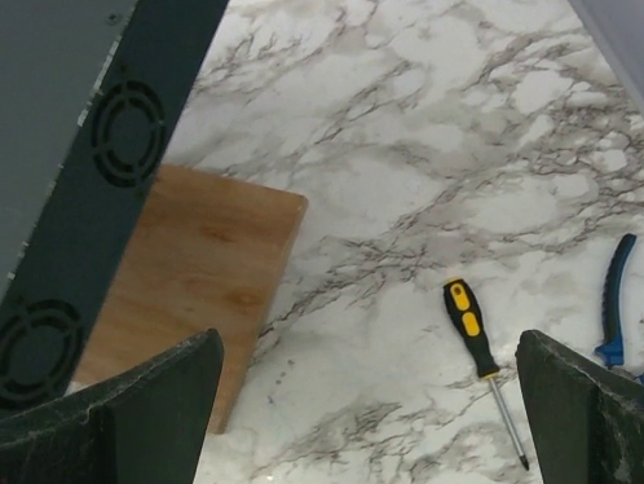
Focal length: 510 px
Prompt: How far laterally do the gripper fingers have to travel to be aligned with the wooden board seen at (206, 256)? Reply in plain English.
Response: Measured sideways from the fingers, the position of the wooden board seen at (206, 256) is 15.8 centimeters to the left.

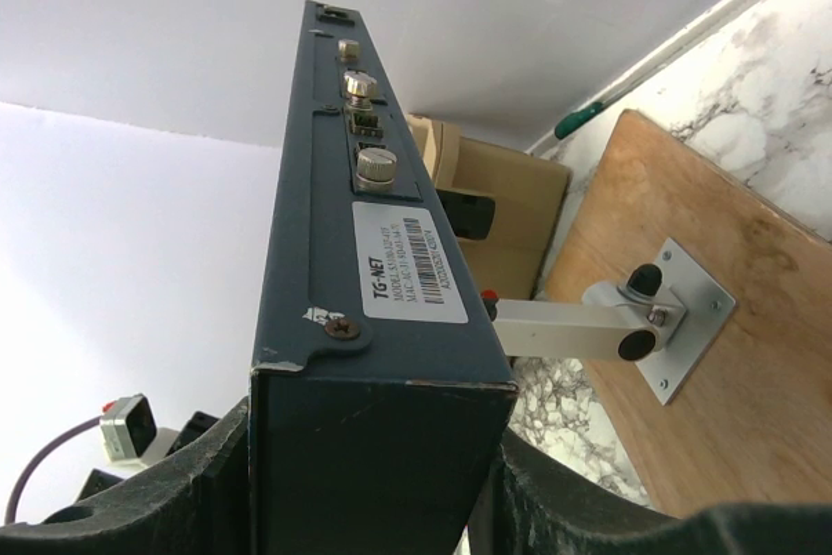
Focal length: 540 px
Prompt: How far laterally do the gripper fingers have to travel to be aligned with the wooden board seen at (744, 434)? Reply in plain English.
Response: Measured sideways from the fingers, the position of the wooden board seen at (744, 434) is 23.4 centimeters to the right.

